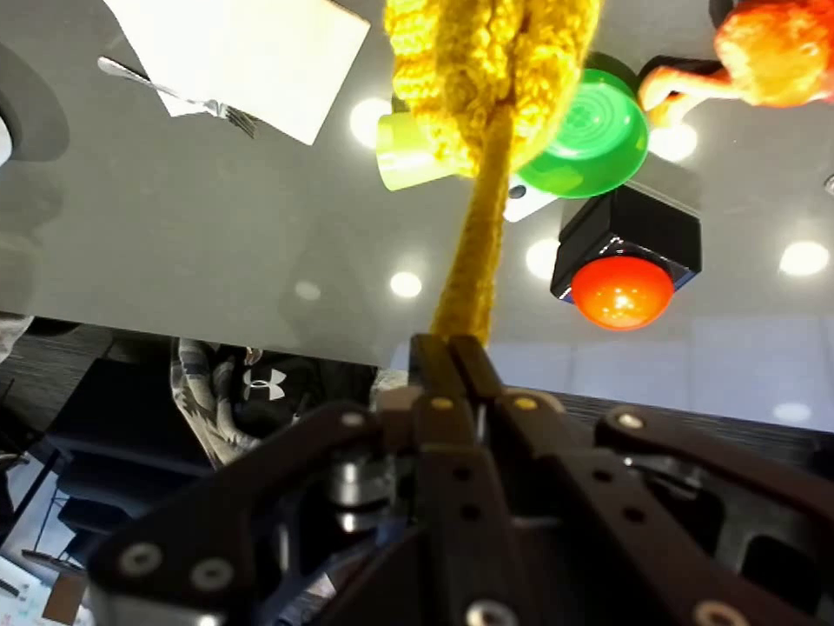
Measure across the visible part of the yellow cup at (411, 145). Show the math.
Real span ≈ 7.0 cm
Edge pixels: (403, 112), (422, 183)
Apparent span = √((422 − 403)² + (183 − 112)²) = 73 px
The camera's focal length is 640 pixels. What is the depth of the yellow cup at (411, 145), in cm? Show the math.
Depth = focal length × real span / apparent span = 640 × 7.0 / 73 = 61.4 cm
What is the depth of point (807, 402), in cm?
77.7
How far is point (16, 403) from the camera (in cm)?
457.3
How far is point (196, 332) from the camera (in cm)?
114.0
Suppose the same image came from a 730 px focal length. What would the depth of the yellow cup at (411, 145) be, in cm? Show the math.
Depth = focal length × real span / apparent span = 730 × 7.0 / 73 = 70.0 cm
